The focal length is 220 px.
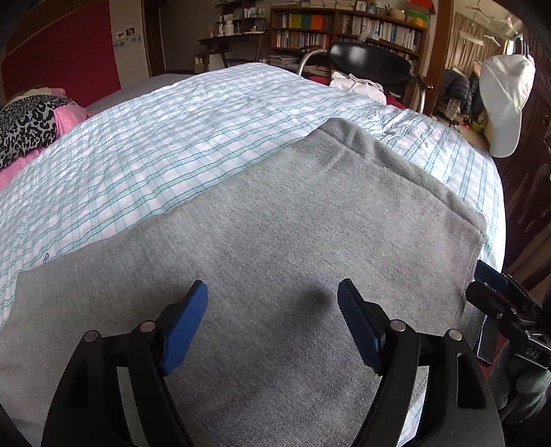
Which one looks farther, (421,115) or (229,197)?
(421,115)

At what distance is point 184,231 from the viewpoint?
0.515ft

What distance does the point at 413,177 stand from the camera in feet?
0.594

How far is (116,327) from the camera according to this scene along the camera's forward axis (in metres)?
0.106

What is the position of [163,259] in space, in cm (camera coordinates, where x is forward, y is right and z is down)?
(14.1, -8.1, 2.6)

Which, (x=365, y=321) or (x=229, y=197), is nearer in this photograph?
(x=365, y=321)

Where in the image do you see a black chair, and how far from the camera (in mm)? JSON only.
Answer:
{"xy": [374, 64], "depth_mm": 763}

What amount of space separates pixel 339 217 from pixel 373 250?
3.9cm

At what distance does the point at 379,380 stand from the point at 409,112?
20.68 inches

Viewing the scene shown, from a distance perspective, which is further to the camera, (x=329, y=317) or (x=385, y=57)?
(x=385, y=57)

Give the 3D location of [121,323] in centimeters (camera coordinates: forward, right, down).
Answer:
(10.8, -10.5, 6.8)

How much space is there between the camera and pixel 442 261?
0.454ft

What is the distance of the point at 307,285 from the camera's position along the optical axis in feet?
0.441

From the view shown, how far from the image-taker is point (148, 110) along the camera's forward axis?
400mm

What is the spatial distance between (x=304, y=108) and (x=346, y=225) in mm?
317

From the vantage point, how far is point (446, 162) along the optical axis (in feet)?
0.858

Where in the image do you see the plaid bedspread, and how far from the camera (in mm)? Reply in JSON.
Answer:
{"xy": [152, 134], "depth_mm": 330}

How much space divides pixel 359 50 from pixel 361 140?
3.262 ft

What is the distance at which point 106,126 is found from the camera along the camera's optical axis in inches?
14.21

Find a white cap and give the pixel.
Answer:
(504, 99)
